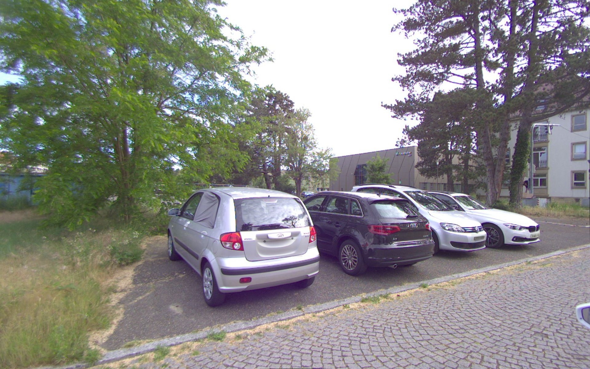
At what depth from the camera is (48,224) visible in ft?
25.2

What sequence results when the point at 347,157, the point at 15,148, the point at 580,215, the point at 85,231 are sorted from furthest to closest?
the point at 347,157 > the point at 580,215 > the point at 85,231 > the point at 15,148

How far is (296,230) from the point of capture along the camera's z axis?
4157 mm

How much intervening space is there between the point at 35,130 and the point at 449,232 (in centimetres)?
942

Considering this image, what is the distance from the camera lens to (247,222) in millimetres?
4314

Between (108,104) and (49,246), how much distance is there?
3.09m

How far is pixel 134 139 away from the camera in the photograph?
6170 mm

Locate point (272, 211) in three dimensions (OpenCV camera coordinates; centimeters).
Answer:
(-44, 42, 540)

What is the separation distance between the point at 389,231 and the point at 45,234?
24.4ft

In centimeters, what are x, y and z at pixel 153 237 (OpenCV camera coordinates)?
(-387, 132, 813)

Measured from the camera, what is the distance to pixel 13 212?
9.43 meters

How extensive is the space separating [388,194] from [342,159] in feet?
239

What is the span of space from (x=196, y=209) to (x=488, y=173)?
71.9 ft

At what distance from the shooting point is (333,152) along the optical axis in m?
47.1

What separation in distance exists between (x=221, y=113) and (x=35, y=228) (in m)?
5.28

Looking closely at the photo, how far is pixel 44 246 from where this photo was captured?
18.5 feet

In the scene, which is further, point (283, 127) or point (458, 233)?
point (283, 127)

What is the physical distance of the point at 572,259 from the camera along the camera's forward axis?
7.07 m

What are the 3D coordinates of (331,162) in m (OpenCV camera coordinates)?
(5.24, -3.56, 46.62)

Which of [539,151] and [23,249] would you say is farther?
[539,151]

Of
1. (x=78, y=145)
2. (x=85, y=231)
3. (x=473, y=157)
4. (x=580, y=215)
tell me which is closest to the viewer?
(x=85, y=231)

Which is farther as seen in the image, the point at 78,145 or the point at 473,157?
the point at 473,157

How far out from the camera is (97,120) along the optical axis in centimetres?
846
